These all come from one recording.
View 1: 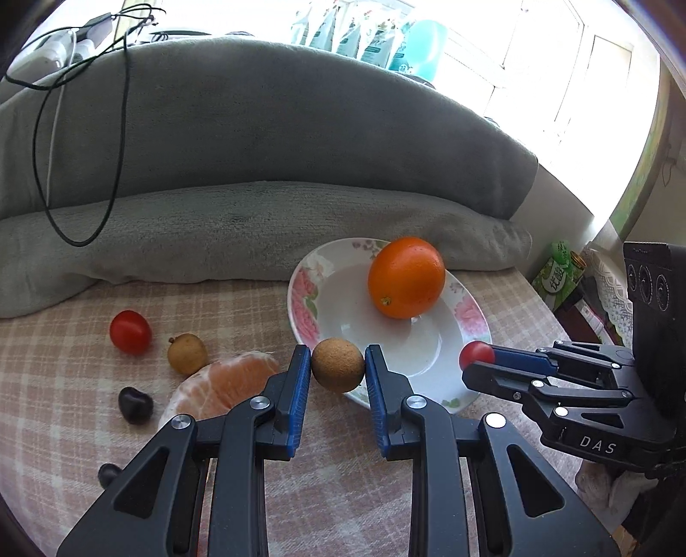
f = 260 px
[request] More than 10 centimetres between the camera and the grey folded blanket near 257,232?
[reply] yes
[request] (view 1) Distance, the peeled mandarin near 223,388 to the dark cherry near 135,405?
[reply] As the crow flies, the peeled mandarin near 223,388 to the dark cherry near 135,405 is 6.0 centimetres.
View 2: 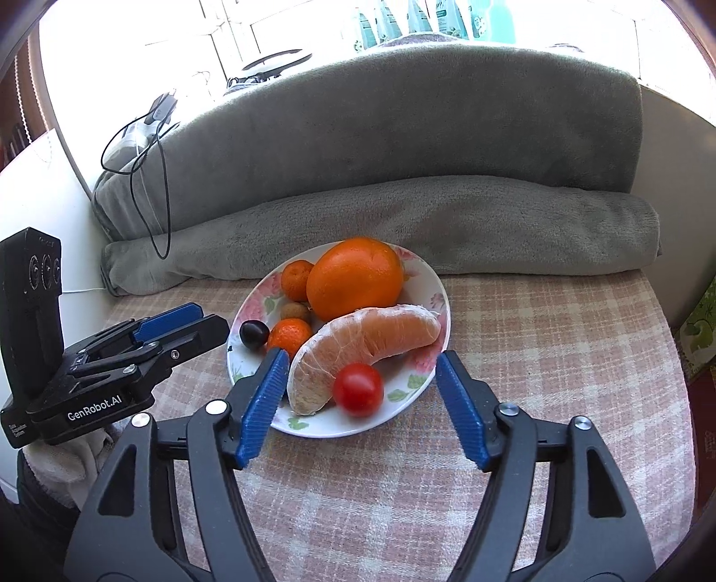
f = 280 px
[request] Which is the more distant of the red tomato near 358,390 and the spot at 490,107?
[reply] Of the red tomato near 358,390 and the spot at 490,107, the one sitting further away is the spot at 490,107.
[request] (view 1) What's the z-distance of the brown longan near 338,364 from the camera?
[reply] The camera is separated from the brown longan near 338,364 by 11.0 centimetres.
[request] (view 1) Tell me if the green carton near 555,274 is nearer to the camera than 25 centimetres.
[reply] no
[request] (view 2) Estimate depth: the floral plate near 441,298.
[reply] The camera sees the floral plate near 441,298 at a depth of 19.1 centimetres.
